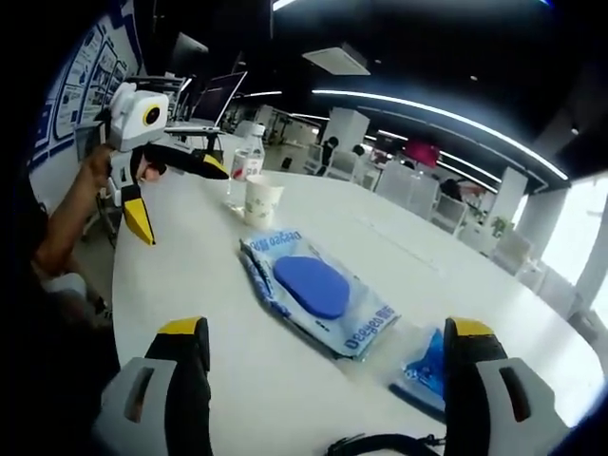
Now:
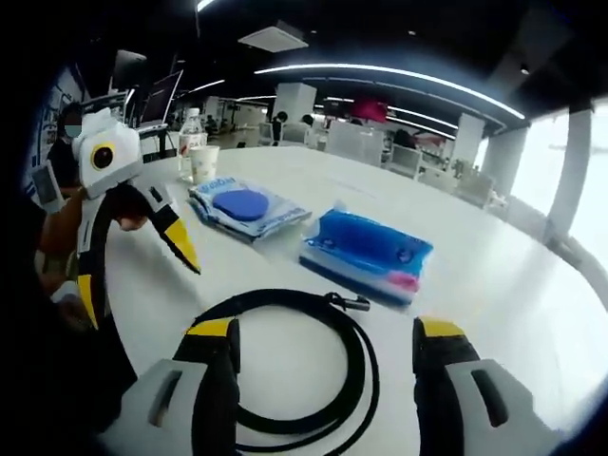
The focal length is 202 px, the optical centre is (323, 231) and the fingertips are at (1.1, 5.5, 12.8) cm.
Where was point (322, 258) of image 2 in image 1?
[421, 392]
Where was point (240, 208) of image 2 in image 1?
[315, 296]
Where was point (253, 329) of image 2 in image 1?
out of view
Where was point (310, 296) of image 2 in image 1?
[408, 439]
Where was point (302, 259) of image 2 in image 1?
[395, 388]
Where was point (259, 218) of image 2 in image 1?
[341, 316]
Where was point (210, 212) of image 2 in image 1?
[274, 293]
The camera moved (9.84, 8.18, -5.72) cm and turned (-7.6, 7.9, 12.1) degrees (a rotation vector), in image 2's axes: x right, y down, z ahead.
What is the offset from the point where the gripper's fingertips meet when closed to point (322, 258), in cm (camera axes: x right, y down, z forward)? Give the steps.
In image 1: (421, 392)
Lens distortion: too large to triangulate
Estimated depth ≈ 21.7 cm
Right of the camera = (x - centre x) * depth / focal length = (322 - 323) * 21.7 / 202 = -0.1 cm
Down from the camera = (y - centre y) * depth / focal length = (258 - 231) * 21.7 / 202 = 2.9 cm
From the fingertips = (right, down, depth) - fingertips = (-0.1, 2.9, 21.7) - (1.1, 5.5, 12.8) = (-1.2, -2.6, 8.9) cm
Would closing now pinch that exact spot? no
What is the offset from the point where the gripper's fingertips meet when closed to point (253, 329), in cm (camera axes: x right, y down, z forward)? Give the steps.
In image 1: out of view, so can't triangulate
Estimated depth ≈ 14.2 cm
Right of the camera ≈ -5.7 cm
Down from the camera ≈ 7.9 cm
From the fingertips = (right, down, depth) - fingertips = (-5.7, 7.9, 14.2) - (1.1, 5.5, 12.8) = (-6.8, 2.4, 1.4) cm
Would closing now pinch that exact spot? no
